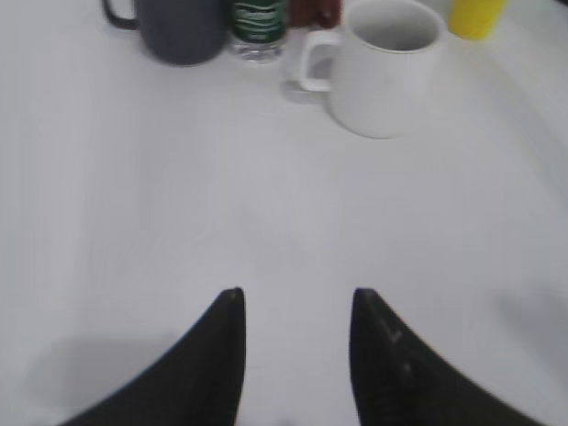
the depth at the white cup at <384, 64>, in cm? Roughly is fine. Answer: Roughly 34 centimeters
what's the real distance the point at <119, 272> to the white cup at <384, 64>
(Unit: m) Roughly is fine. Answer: Roughly 0.25 meters
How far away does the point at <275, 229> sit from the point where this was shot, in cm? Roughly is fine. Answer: Roughly 34 centimeters
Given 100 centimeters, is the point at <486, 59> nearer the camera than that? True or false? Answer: True
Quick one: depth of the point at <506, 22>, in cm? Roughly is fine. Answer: Roughly 52 centimeters
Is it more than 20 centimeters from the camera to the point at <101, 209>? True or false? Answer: True
